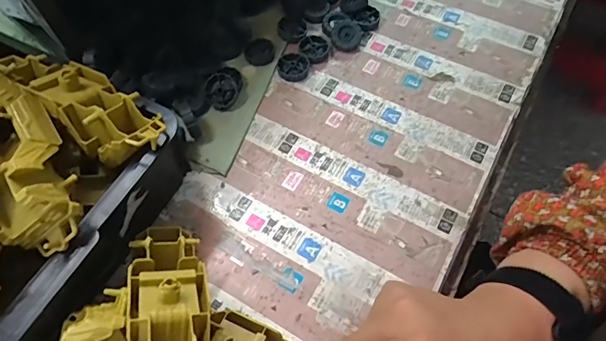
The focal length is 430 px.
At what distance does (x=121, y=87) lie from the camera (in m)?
0.490

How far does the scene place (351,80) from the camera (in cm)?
52.3

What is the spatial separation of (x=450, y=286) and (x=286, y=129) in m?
0.239

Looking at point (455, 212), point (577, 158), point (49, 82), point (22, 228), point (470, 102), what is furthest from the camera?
point (577, 158)

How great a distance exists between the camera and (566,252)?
30.0 centimetres

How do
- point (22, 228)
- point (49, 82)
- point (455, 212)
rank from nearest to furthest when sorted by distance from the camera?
point (22, 228) → point (49, 82) → point (455, 212)

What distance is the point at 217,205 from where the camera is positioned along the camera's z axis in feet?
1.479

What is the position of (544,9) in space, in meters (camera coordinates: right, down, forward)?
(0.306, -0.204, 0.547)

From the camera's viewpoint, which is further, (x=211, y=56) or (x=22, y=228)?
(x=211, y=56)

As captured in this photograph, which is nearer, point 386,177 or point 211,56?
point 386,177

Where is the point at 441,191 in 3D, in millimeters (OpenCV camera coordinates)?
(145, 22, 451)

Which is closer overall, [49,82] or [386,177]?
[49,82]

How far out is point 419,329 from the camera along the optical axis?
23.4cm

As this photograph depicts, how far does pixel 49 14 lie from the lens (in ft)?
1.385

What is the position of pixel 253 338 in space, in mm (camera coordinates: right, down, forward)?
(-40, 133, 343)

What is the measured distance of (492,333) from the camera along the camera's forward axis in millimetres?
251

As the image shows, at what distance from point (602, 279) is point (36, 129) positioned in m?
0.421

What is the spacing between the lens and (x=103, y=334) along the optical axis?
293mm

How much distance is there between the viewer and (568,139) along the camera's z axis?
1.185 metres

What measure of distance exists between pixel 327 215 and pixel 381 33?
26.0 centimetres

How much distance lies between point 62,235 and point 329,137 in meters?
0.281

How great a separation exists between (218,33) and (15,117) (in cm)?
28.6

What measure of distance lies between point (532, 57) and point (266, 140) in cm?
33.7
